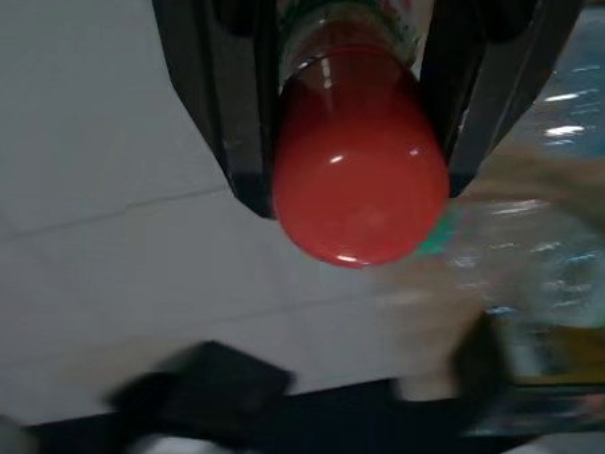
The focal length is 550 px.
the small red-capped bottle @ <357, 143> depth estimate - 3 in
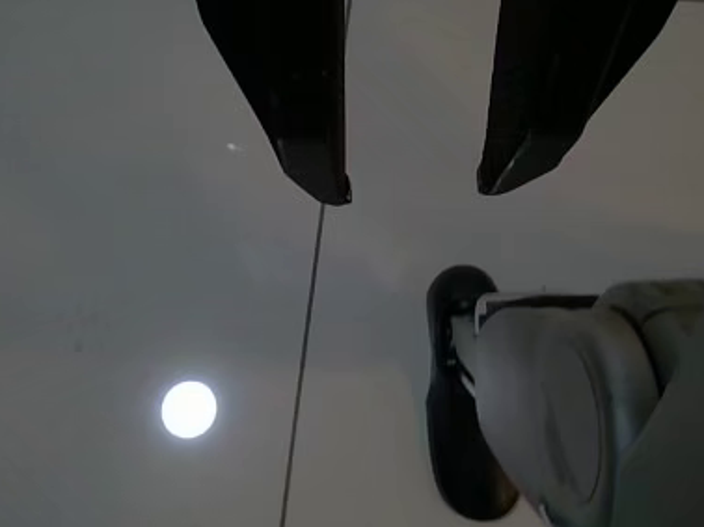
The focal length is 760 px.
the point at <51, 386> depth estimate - 24 in
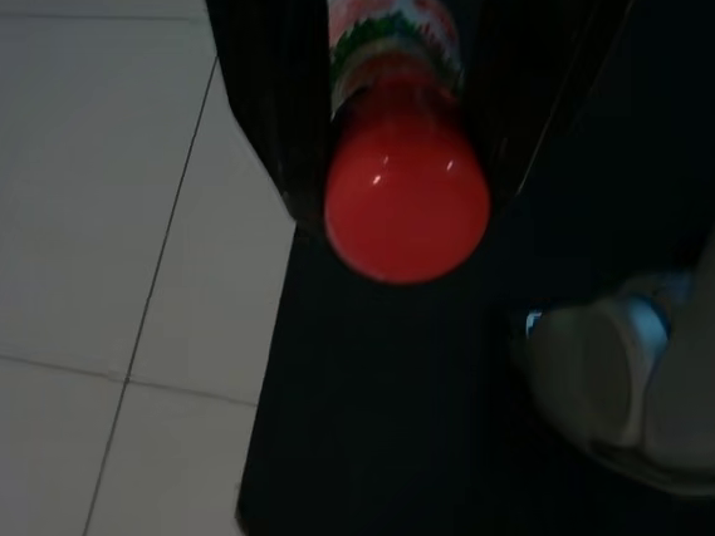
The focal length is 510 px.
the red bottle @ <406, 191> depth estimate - 3 in
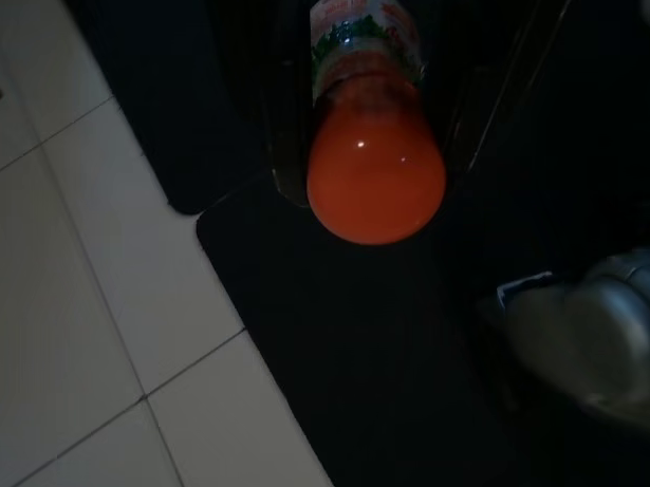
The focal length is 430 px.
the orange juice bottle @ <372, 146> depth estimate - 3 in
